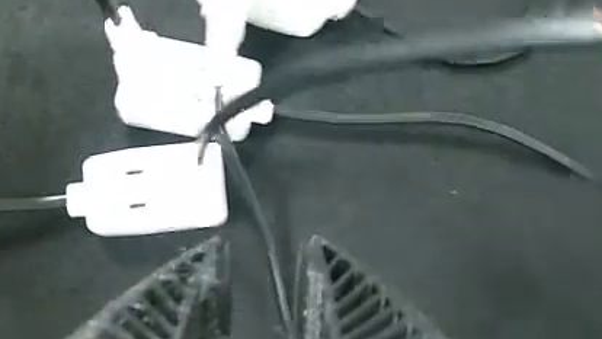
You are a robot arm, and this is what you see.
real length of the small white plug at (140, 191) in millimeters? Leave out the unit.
55
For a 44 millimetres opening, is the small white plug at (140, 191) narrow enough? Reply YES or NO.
YES
